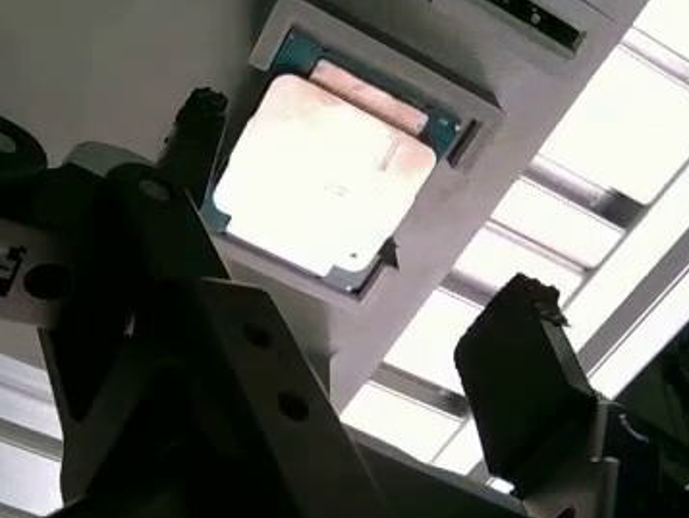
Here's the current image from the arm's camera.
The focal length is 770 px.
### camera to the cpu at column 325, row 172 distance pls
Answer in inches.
approx. 7.0 inches

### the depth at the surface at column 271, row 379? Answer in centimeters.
approx. 8.2 centimeters

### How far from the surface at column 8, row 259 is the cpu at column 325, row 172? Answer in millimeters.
approx. 94 millimeters

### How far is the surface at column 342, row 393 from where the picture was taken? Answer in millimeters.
approx. 235 millimeters

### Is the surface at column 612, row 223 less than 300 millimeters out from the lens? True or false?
true

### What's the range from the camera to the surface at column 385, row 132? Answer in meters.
approx. 0.174 meters

